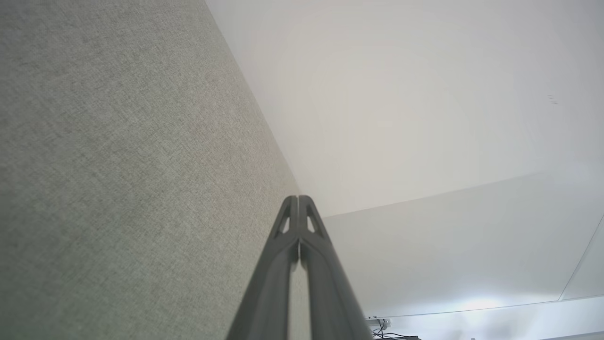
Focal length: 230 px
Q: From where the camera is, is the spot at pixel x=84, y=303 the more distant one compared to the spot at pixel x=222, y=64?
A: No
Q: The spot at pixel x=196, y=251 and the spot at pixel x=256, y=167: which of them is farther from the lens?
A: I think the spot at pixel x=256, y=167.
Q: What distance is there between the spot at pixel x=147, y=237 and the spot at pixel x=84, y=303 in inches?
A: About 1.8 in.
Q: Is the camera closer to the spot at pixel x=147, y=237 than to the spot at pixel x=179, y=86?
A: Yes
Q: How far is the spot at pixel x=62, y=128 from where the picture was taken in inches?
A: I'd say 4.7 in.
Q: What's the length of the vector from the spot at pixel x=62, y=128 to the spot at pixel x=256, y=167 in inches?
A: About 7.8 in, straight-line.
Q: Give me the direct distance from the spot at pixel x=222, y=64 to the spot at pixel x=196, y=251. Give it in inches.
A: Somewhere around 9.3 in.
